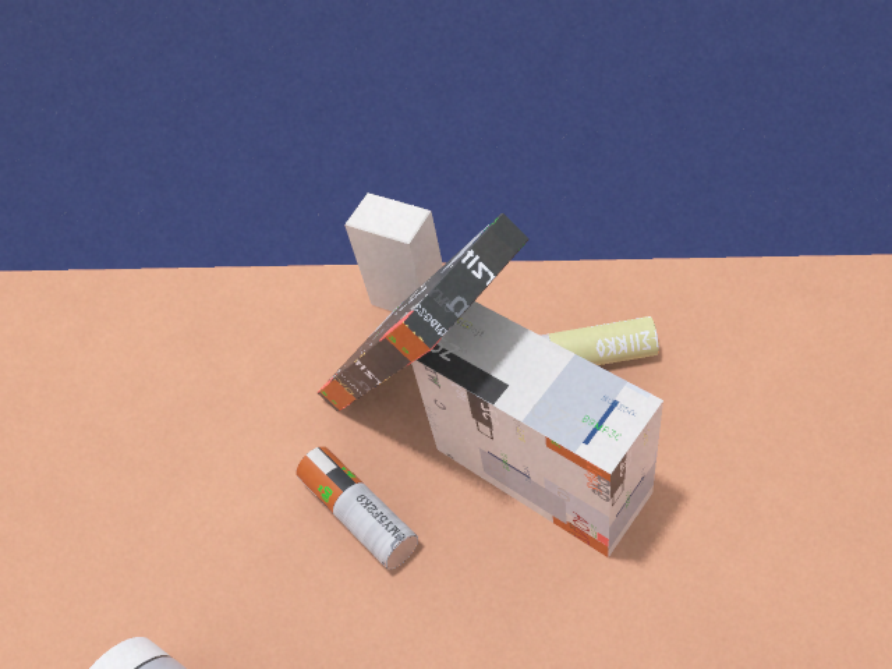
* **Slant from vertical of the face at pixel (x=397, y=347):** 0 deg
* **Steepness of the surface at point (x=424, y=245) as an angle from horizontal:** 90 deg
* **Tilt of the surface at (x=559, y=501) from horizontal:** 90 deg
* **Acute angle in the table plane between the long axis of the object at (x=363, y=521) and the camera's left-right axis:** 47 deg
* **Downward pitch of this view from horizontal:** 53 deg
